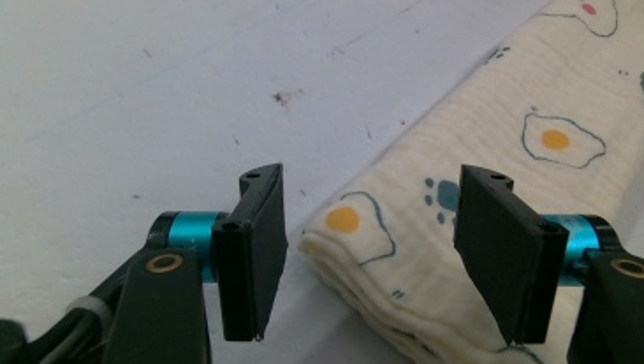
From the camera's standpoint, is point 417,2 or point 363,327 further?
point 417,2

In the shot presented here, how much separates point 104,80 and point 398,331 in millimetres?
141

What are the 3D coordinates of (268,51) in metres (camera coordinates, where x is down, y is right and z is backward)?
(-0.059, -0.024, -0.171)

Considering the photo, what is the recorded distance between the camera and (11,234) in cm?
11.6

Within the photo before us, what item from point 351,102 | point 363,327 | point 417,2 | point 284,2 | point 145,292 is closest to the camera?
point 145,292

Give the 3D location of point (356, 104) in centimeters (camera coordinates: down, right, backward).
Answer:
(-3.3, 1.5, -16.3)

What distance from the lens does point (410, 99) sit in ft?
0.558

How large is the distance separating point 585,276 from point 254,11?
0.566ft

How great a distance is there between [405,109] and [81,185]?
0.126 meters

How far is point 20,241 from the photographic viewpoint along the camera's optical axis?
11.5 centimetres

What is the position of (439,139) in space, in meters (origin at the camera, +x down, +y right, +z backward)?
(-0.015, 0.042, -0.134)

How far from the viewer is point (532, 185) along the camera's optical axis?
13.2cm

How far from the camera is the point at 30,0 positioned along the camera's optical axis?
166 millimetres

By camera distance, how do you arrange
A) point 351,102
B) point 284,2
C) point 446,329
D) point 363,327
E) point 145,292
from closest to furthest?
point 145,292
point 446,329
point 363,327
point 351,102
point 284,2

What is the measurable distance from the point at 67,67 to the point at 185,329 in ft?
0.468

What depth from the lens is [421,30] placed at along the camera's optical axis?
200mm

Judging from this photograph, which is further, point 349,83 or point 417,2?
point 417,2

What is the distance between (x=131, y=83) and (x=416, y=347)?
0.139 m

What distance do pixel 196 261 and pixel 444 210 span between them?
7.4cm

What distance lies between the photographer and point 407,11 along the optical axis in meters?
0.208

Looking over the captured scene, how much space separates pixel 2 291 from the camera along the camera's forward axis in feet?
0.353

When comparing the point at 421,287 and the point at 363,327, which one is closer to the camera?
the point at 421,287

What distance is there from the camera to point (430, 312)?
0.092 m
